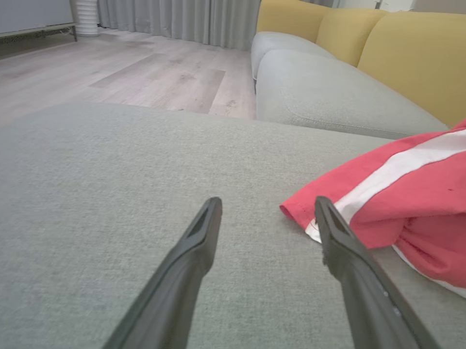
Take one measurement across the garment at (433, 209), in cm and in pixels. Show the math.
Actual size: about 15.8 cm
Edge pixels: (409, 136), (462, 296)
Size in the image = sqrt((462 - 409)^2 + (296 - 136)^2) = 169 px
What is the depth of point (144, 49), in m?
2.319
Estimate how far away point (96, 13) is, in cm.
242.3
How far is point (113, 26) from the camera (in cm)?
300.4
